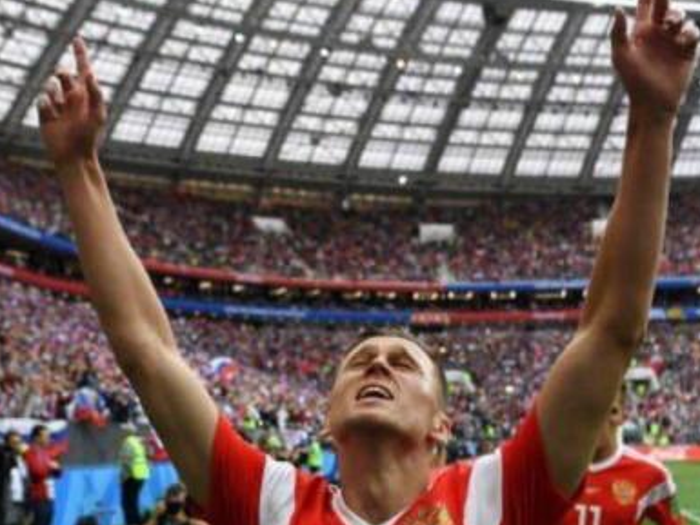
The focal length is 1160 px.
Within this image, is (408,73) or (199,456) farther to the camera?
(408,73)

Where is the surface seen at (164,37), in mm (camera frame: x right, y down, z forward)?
(-7191, -8750, 45341)

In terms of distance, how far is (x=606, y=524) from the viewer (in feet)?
19.6

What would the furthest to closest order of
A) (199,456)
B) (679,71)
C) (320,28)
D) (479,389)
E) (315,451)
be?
1. (479,389)
2. (320,28)
3. (315,451)
4. (199,456)
5. (679,71)

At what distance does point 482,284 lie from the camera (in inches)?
2555

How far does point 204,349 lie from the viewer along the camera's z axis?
5390 centimetres

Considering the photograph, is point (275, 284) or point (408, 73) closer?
point (408, 73)

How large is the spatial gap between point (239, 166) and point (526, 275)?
18.2m

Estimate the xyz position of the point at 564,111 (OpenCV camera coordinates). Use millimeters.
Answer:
(10547, -7416, 56627)

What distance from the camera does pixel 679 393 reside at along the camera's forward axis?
53.9 meters

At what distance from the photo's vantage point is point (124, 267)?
2.75 m

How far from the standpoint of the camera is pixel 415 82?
52678 mm

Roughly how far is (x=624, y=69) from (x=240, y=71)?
47.4 metres

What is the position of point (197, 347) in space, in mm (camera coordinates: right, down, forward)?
(-6820, 3825, 51848)

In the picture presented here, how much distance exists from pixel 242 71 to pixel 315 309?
18593 mm

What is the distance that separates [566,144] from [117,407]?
1597 inches

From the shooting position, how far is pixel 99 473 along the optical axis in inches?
742

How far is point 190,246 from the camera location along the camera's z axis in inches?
2347

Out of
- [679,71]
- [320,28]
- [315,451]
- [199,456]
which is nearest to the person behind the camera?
[679,71]

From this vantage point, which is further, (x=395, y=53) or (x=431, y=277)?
(x=431, y=277)

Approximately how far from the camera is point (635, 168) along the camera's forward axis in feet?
7.52

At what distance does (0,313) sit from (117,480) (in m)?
19.6

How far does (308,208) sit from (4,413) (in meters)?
44.9
